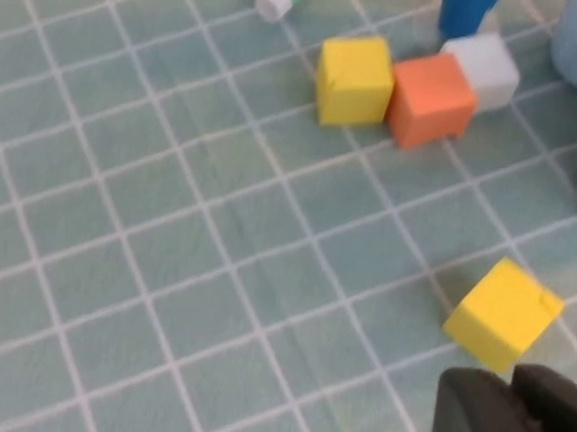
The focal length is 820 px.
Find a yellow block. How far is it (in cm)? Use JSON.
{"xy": [506, 312], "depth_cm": 39.0}
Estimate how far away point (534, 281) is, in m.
0.40
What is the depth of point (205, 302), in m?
0.44
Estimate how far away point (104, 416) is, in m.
0.41
